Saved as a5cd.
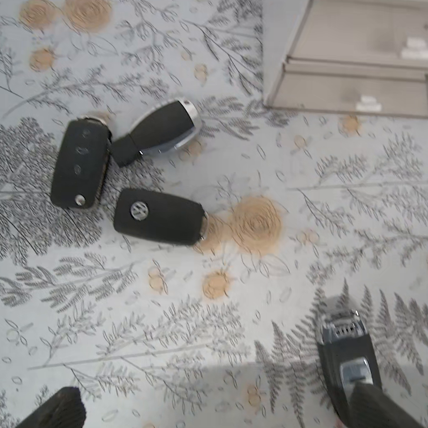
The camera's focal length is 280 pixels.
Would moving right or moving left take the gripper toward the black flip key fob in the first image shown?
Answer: Left
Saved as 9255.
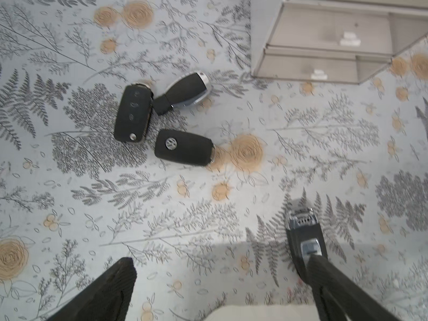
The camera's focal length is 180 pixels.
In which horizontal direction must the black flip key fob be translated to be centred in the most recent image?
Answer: Right
